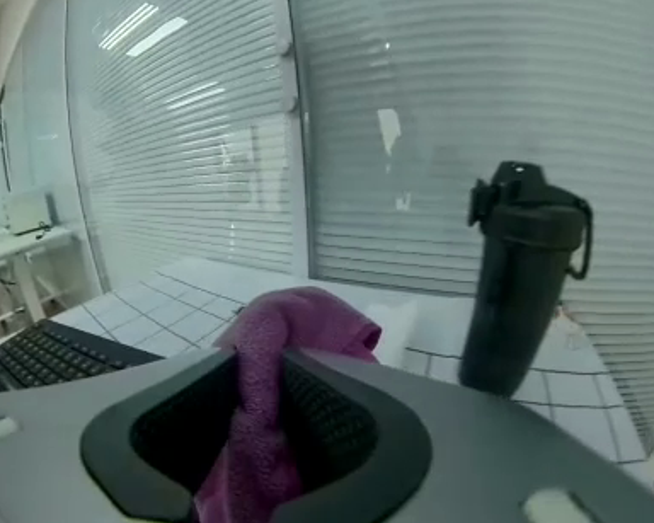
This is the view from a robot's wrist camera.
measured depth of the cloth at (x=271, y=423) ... 0.101 meters.
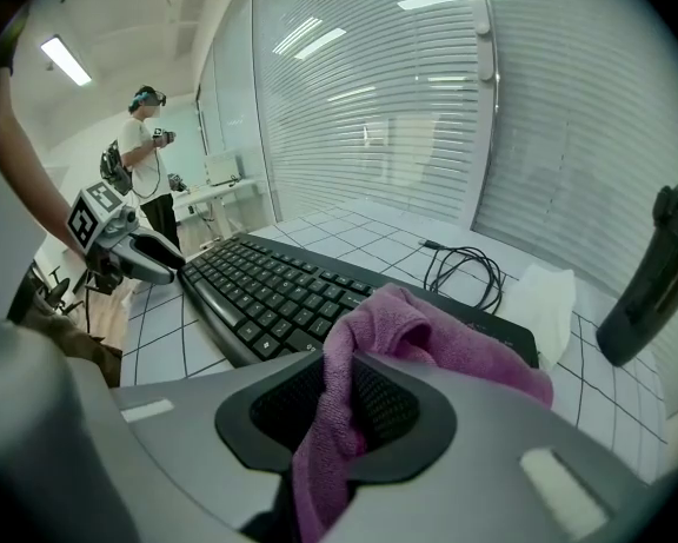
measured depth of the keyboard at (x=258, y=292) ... 0.183 meters.
